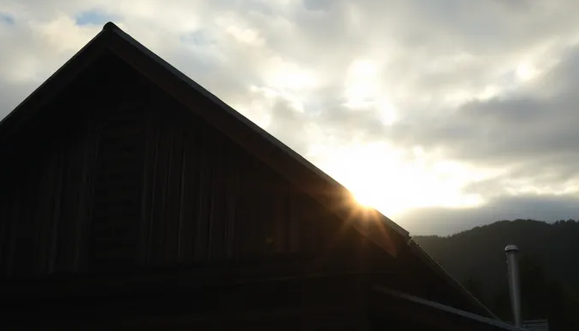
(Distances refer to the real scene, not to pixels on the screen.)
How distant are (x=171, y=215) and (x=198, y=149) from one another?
1003 mm

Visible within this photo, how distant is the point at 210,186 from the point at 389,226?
2619 mm

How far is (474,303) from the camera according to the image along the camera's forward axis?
38.3ft

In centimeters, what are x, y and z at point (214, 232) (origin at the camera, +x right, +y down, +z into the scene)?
(-99, 89, 851)

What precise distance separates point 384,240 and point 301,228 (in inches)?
45.0

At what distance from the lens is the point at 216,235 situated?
8.49 m

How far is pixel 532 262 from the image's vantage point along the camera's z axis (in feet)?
206

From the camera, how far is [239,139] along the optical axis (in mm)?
8383

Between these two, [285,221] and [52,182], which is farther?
[52,182]

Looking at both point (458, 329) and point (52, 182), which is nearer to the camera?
point (458, 329)

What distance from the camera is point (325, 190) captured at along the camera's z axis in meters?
7.78

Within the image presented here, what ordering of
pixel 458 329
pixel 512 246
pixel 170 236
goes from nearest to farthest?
pixel 458 329, pixel 170 236, pixel 512 246

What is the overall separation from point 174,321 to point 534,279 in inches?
2334

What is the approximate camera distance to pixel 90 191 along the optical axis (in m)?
9.42

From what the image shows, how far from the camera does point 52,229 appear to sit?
943 cm

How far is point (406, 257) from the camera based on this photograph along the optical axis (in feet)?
27.4

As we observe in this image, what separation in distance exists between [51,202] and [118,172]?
1197 mm

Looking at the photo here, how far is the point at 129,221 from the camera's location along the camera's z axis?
9.07m

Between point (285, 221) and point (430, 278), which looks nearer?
point (285, 221)

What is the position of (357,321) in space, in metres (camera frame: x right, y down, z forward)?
(0.82, 1.86, 7.69)

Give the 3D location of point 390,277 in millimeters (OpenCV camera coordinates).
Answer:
(1399, 1555, 8928)

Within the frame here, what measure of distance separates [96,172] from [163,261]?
73.3 inches

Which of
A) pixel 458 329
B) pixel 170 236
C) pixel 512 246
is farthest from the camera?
pixel 512 246
